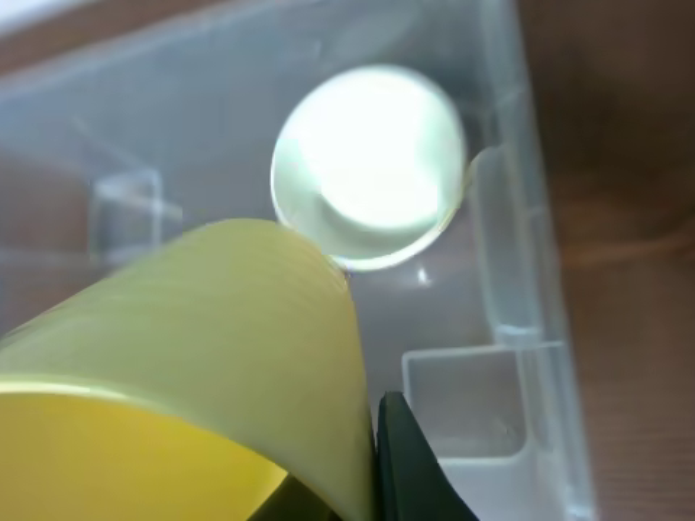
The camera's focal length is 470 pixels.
Q: Check whether the distance from the camera to the container at <513, 275> is below 100 mm. Yes or no?
A: no
Q: I'd like the distance from the camera to the spot at <396, 155>. Tell me briefly.
A: Looks like 312 mm.
Q: Estimate the distance between the camera and the cream cups at <368, 164>. Tell me briefly.
A: That's 321 mm.
Q: Check which of the spot at <449, 262> and the spot at <352, 481> is farther from the camera. Tell me briefly.
A: It would be the spot at <449, 262>.
Q: The container at <513, 275> is how far from the spot at <181, 42>? Tell me briefly.
A: I get 215 mm.
